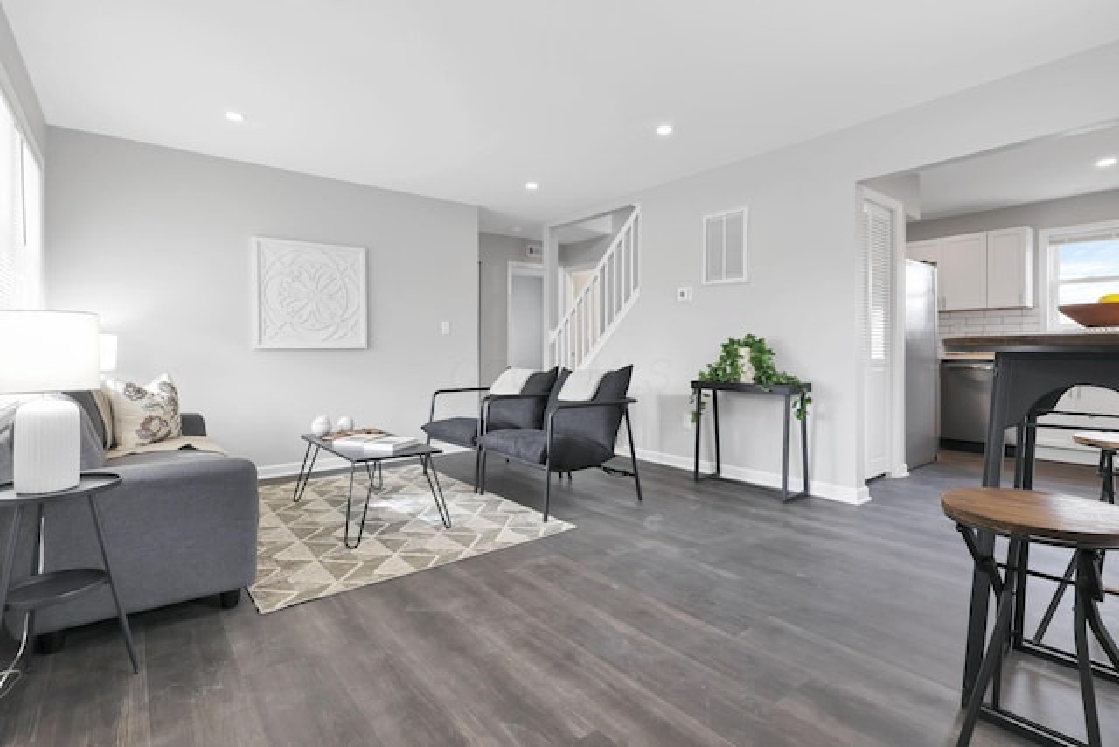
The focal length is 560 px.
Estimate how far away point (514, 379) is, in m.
4.559
